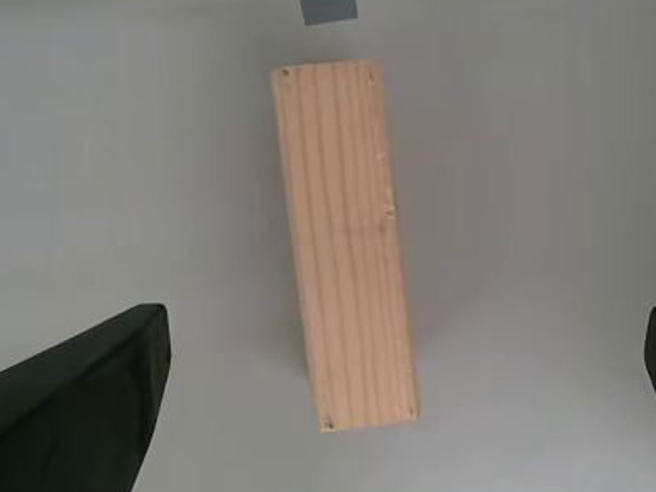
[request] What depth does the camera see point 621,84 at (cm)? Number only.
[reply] 27.9
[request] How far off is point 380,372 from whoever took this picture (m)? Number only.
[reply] 0.225
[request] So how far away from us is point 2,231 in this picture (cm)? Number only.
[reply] 27.8
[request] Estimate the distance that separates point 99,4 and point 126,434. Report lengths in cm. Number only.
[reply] 22.9
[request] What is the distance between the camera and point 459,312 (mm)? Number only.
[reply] 284
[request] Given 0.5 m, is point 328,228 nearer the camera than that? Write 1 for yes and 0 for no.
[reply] 1
